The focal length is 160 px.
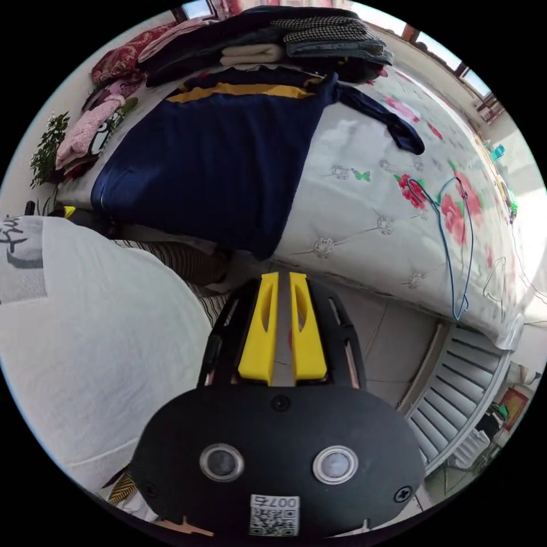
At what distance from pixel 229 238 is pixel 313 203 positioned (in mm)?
156

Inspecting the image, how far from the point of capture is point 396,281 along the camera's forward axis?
23.7 cm

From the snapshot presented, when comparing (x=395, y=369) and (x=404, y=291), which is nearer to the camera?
(x=404, y=291)

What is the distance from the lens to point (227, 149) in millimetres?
219

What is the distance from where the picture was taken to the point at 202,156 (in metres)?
0.223

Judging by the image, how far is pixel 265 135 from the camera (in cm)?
22.3

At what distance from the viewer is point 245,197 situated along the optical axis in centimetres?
23.1

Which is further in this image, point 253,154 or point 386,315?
point 386,315

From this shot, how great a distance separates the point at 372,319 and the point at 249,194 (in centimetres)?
112.7

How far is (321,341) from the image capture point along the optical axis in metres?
0.070

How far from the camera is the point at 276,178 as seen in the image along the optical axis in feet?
0.736

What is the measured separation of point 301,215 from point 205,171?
0.183 metres

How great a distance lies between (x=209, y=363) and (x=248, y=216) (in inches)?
8.78

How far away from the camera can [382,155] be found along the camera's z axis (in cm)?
22.2

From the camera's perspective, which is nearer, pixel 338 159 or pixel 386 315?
pixel 338 159

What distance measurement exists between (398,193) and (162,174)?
1.515 ft

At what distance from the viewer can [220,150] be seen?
0.219 meters

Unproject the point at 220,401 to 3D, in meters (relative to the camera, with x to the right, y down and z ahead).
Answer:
(-0.019, 0.042, 0.043)

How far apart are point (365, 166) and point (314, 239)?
180mm

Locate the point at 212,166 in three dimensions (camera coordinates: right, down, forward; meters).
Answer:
(-0.107, -0.192, 0.224)

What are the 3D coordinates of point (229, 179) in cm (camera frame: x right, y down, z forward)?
(-7.3, -16.1, 22.6)
